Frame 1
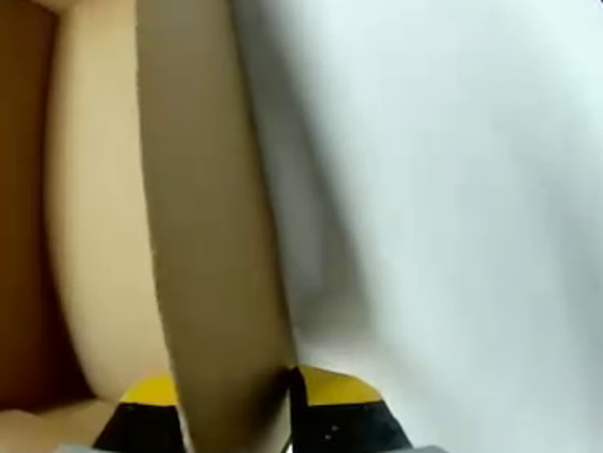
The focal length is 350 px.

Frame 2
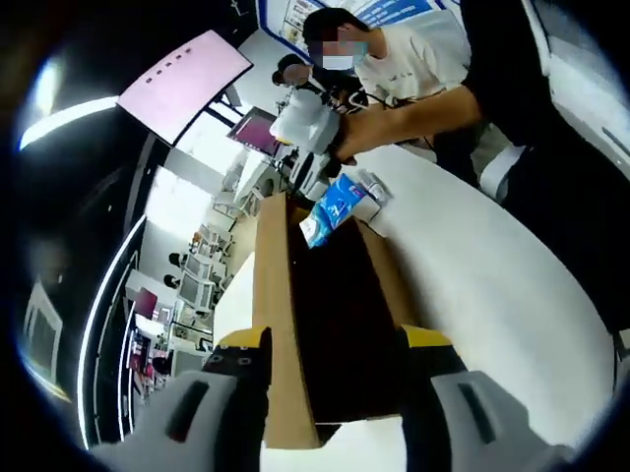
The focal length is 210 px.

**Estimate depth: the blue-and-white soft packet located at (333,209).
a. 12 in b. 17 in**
b

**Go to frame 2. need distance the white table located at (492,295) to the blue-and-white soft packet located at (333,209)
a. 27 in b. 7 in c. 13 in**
c

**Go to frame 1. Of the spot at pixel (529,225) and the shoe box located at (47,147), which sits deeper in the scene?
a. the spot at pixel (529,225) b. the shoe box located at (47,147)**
b

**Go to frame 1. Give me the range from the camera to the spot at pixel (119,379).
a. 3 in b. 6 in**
b

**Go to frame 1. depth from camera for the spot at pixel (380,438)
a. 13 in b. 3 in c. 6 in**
b

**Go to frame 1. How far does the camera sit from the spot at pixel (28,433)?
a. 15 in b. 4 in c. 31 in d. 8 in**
b

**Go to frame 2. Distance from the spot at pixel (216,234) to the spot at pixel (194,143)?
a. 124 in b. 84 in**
b

